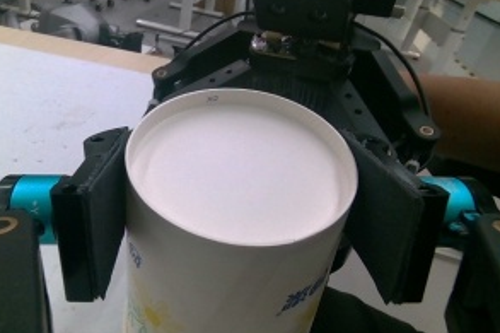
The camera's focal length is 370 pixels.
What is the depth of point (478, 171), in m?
0.311
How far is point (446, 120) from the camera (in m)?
0.267
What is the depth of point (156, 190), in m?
0.087
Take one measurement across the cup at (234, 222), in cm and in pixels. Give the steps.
Real size ≈ 4.8 cm
Edge pixels: (129, 221), (342, 225)
Apparent size = √((342 - 129)² + (225 - 221)²) = 213 px
